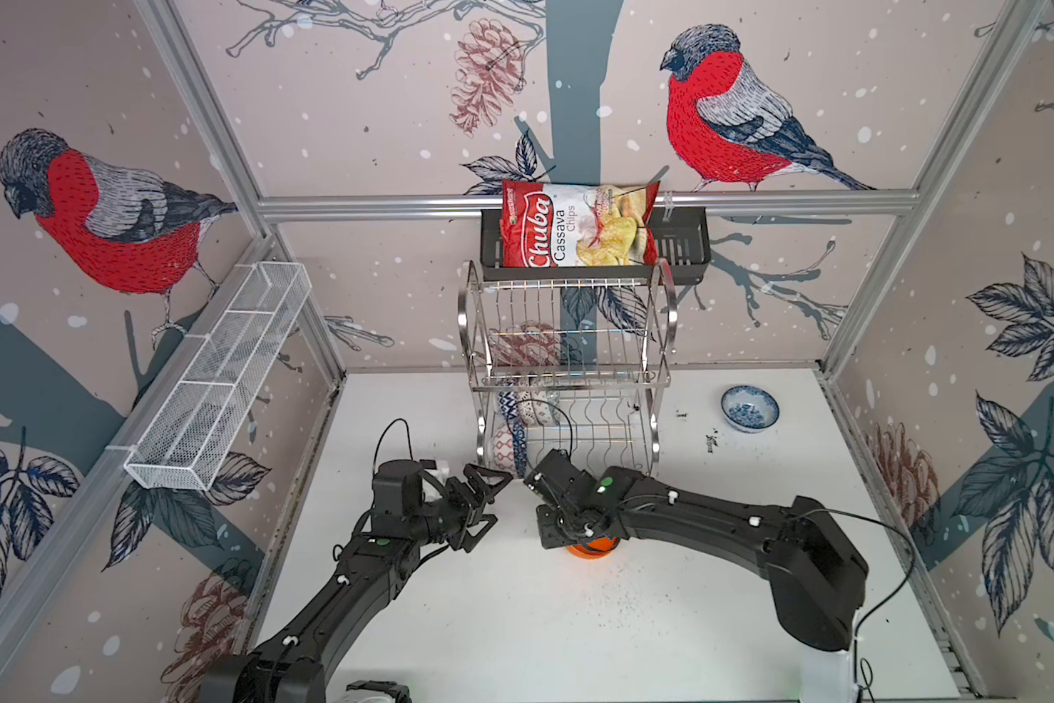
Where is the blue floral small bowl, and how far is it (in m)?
(746, 407), 1.146 m
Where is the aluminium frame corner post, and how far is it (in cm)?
(193, 77), 78.7 cm
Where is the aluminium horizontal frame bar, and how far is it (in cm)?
(268, 200), 95.9 cm
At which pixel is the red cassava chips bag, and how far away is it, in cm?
(572, 225), 90.3 cm
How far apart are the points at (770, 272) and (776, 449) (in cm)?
38.0
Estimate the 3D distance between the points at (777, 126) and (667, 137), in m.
0.19
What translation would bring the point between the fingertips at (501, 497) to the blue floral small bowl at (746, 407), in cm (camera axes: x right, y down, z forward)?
51.0, -14.9, 29.6
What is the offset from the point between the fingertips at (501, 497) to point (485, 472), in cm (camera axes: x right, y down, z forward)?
-1.9, -4.6, -5.2
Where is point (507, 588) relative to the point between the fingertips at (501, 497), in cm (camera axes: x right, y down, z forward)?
0.4, 16.7, 5.2
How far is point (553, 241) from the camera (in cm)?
91.6
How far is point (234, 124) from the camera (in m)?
0.87
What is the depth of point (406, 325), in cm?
118.7
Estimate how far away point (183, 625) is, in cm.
77.7
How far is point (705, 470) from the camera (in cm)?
108.6
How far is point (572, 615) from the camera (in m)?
0.87
